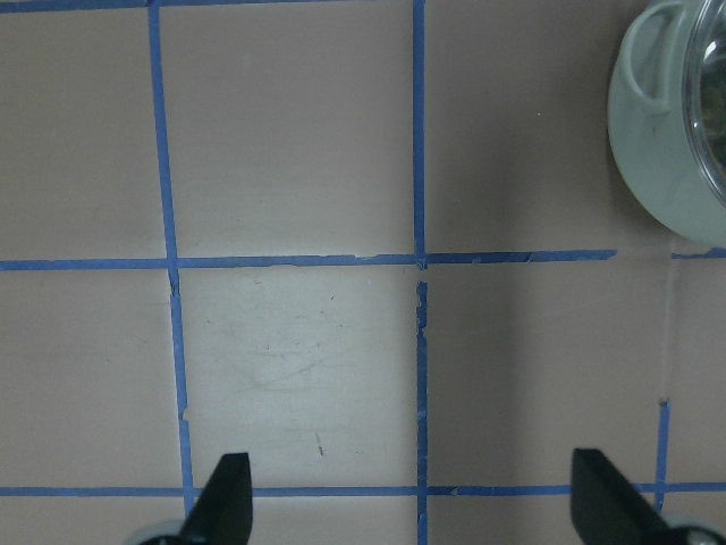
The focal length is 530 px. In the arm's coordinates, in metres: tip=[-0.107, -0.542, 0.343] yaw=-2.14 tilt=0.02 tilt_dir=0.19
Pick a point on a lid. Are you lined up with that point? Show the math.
Lid: pixel (705, 91)
Spot straight below the gripper: (386, 298)
Gap right in the picture ≈ 0.222 m
Gap up in the picture ≈ 0.159 m
Picture right, in the arm's axes = (cos(yaw), sin(yaw)) = (cos(-2.14), sin(-2.14)) = (-0.539, -0.842)
Picture up, in the arm's axes = (-sin(yaw), cos(yaw)) = (0.842, -0.539)
Move = gap right × picture right + gap up × picture up = 0.222 × (-0.539, -0.842) + 0.159 × (0.842, -0.539) = (0.014, -0.273) m
Target = tip + move = (-0.107, -0.542) + (0.014, -0.273) = (-0.093, -0.815) m
Length of the move = √(0.014² + (-0.273)²) = 0.273 m
Lined up (within 0.02 m)? 0.273 ≥ 0.02, so no
